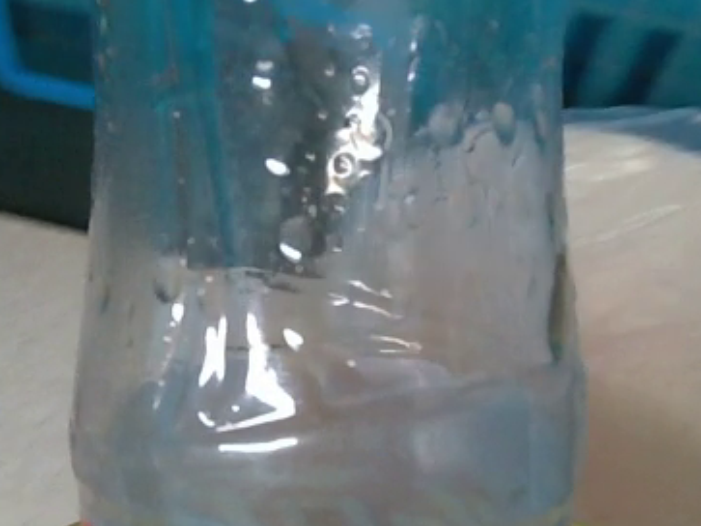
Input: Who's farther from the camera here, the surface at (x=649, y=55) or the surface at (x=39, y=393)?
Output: The surface at (x=39, y=393)
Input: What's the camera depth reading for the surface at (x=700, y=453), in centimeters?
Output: 43.2 cm
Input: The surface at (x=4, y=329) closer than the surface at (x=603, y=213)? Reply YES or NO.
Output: NO
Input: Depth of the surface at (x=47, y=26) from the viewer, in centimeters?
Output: 51.8 cm
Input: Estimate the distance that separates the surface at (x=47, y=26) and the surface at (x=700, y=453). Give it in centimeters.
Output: 49.8 cm
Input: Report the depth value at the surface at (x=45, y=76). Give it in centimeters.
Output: 55.0 cm
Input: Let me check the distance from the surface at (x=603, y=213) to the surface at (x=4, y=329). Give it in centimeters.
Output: 45.7 cm
